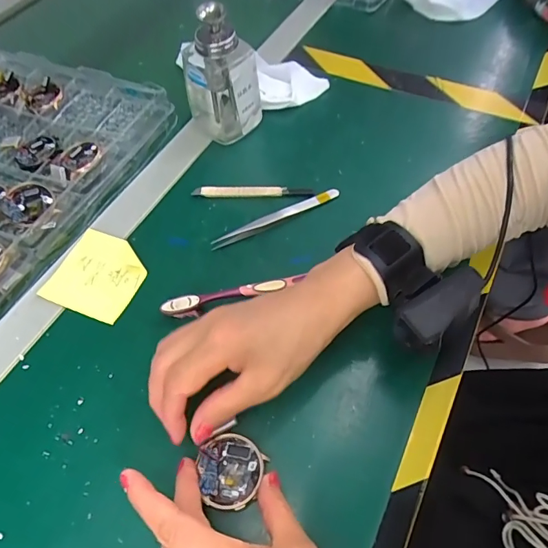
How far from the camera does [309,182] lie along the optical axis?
43.9cm

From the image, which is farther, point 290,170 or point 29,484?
point 290,170

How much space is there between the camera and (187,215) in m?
0.410

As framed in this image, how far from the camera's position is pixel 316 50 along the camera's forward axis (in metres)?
0.543

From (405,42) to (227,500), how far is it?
2.148 ft

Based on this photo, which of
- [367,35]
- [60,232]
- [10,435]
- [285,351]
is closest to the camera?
[285,351]

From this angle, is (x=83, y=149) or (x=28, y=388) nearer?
(x=28, y=388)

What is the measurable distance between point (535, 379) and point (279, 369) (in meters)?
0.356

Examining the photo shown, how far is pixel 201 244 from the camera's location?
0.390 meters

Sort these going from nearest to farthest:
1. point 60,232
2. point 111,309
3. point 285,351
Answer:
point 285,351 → point 111,309 → point 60,232

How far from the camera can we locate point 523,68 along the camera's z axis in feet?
1.899

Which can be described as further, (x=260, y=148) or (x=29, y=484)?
(x=260, y=148)

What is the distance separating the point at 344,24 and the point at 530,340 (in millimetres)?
790

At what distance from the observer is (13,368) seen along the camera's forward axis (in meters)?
0.336

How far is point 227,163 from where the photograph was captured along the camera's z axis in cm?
44.9

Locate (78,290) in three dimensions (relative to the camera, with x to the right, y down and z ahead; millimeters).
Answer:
(-166, 14, 372)

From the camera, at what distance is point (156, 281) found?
1.221ft

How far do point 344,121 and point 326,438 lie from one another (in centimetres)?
32.0

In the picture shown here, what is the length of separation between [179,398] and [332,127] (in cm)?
33.0

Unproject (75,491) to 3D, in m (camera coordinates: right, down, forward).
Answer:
(-0.130, 0.142, 0.287)

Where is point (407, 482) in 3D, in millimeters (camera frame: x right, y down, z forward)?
(85, 132, 279)

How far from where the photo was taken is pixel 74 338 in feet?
1.141

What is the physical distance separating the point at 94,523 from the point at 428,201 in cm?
30.5
